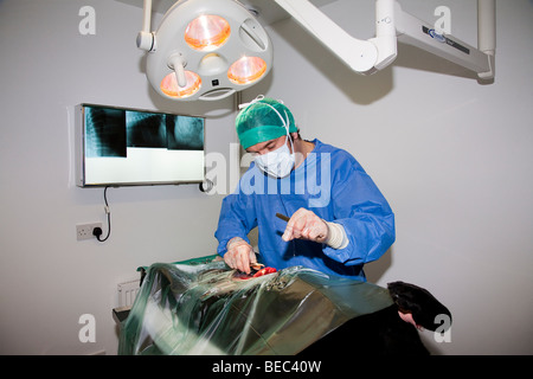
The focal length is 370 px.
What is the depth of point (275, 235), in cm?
154.8
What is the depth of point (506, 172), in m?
1.583
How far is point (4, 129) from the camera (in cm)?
185.4
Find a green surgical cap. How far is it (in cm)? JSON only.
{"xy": [263, 122], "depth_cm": 137.3}
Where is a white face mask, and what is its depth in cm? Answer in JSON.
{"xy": [276, 161], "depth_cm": 143.4}
